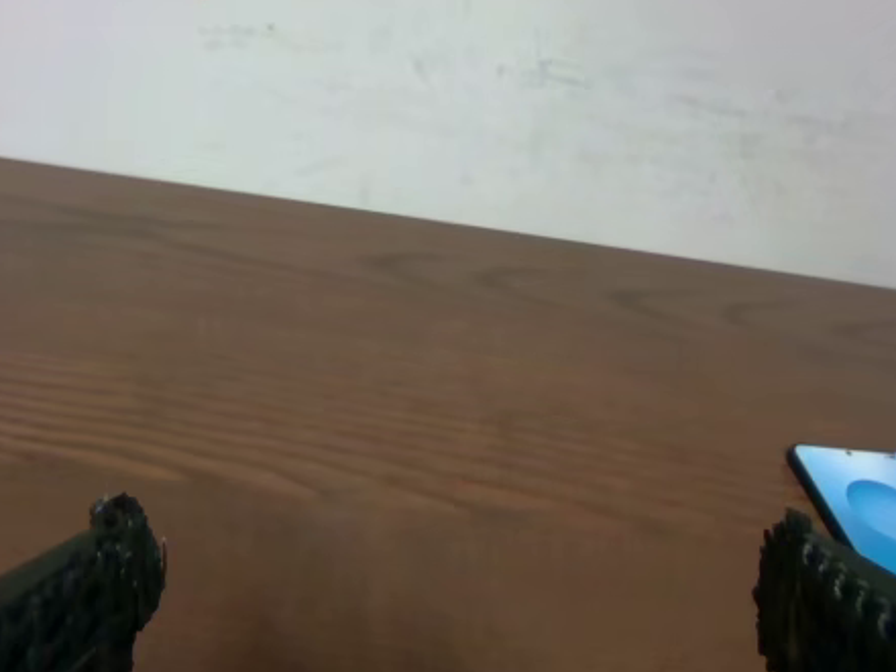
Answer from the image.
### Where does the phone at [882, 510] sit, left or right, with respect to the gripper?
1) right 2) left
1

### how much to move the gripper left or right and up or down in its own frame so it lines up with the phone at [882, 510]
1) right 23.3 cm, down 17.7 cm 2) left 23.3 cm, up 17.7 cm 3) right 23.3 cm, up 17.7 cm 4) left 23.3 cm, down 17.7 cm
1

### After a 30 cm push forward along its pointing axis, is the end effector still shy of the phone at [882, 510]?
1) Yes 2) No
2

